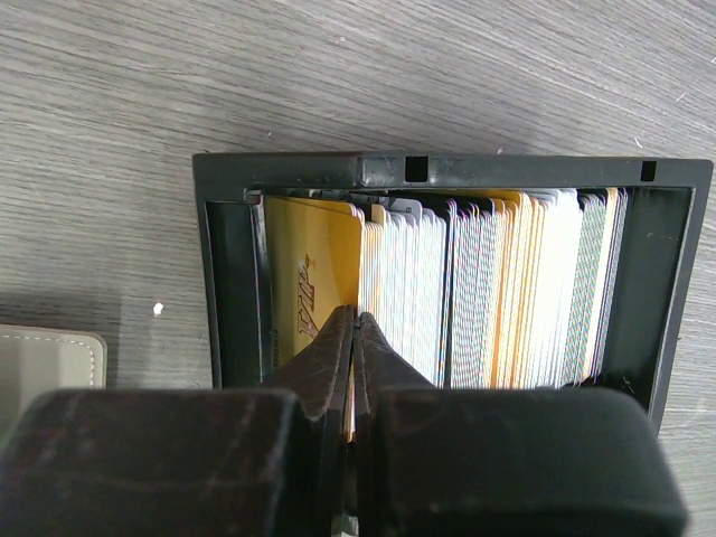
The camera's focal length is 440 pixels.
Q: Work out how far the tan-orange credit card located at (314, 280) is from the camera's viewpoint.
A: 6.1 inches
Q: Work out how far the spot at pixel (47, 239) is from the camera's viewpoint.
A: 6.2 inches
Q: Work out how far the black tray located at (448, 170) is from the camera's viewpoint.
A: 5.5 inches
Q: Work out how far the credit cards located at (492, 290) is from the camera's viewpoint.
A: 6.8 inches
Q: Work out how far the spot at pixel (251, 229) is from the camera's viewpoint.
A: 6.0 inches
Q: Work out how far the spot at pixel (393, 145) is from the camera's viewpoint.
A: 7.7 inches
